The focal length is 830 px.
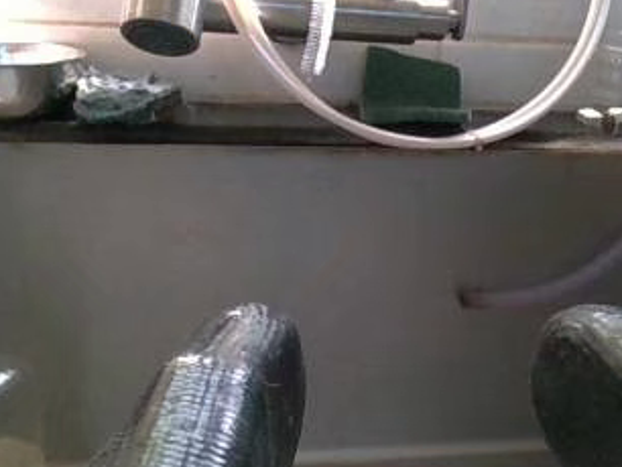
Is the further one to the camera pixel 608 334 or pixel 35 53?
pixel 35 53

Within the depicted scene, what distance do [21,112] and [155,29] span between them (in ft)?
0.787

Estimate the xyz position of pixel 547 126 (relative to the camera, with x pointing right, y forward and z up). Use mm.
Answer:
(150, 510, 67)

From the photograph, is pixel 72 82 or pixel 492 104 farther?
pixel 492 104

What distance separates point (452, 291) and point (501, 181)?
78 mm

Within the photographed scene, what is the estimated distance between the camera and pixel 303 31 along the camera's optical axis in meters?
0.468

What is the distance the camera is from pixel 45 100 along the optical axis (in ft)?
1.521

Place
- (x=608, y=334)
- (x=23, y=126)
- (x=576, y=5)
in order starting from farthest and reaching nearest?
(x=576, y=5) > (x=23, y=126) > (x=608, y=334)

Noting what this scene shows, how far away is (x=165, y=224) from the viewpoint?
0.491 metres

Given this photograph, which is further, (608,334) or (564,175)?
(564,175)

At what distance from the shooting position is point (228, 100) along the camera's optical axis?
0.499m

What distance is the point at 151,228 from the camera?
491 mm

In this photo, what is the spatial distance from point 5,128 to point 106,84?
0.198 ft

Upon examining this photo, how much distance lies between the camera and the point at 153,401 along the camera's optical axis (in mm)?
70

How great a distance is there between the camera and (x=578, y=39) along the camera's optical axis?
0.527 metres

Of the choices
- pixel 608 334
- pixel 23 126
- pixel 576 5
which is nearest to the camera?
pixel 608 334

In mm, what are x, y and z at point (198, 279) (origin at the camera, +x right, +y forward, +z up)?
(-68, 506, -29)

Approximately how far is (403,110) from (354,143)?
40mm

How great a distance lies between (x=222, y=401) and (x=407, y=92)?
0.462m

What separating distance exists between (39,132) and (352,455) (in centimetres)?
29.1

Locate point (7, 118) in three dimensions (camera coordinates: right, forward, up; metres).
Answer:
(-0.165, 0.462, 0.062)

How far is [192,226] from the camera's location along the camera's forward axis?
1.619 feet

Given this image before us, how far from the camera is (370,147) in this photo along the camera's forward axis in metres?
0.481
